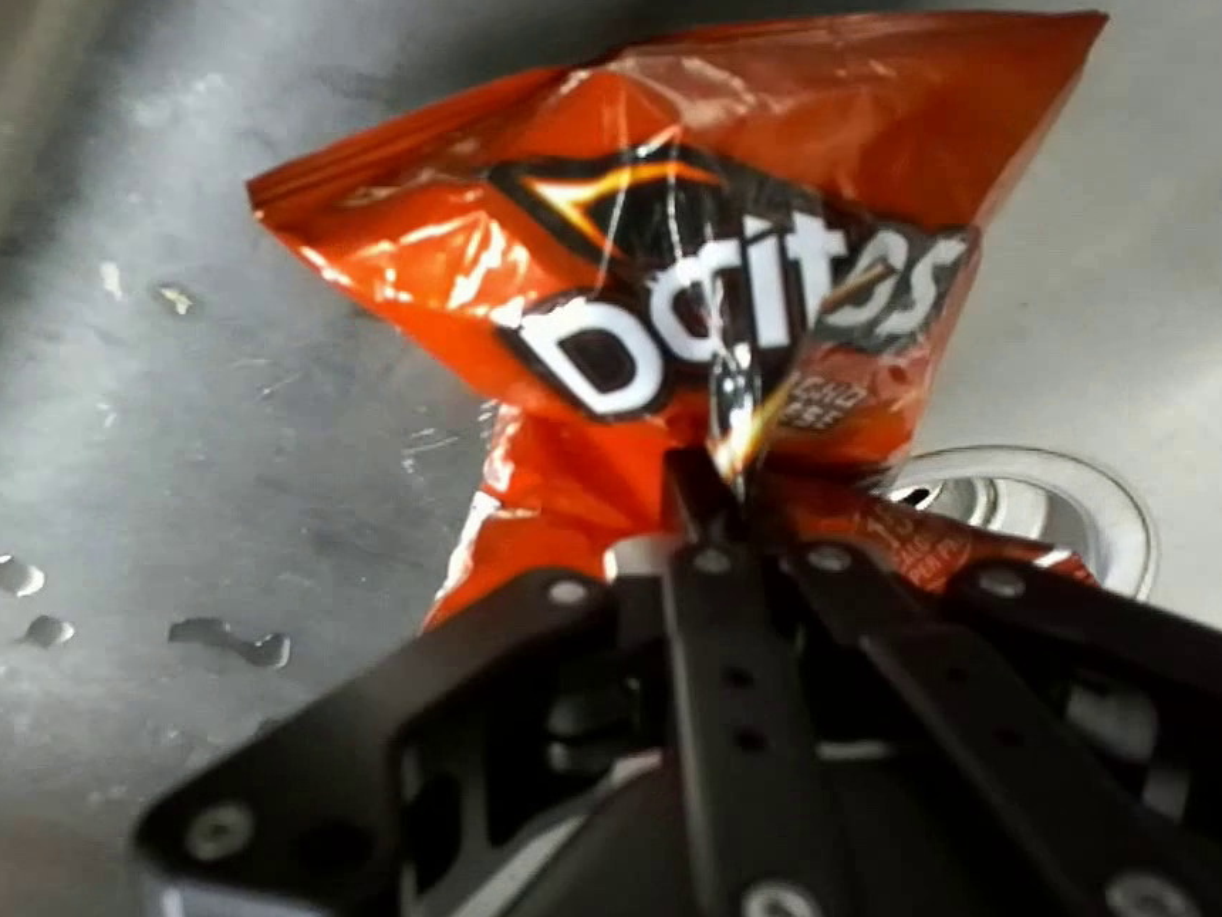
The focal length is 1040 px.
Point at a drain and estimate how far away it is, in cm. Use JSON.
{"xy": [1029, 492], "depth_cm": 28.1}
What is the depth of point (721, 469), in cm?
14.6
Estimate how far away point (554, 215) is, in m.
0.139
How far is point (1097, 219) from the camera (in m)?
0.218
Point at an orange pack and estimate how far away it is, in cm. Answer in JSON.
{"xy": [657, 229], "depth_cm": 13.7}
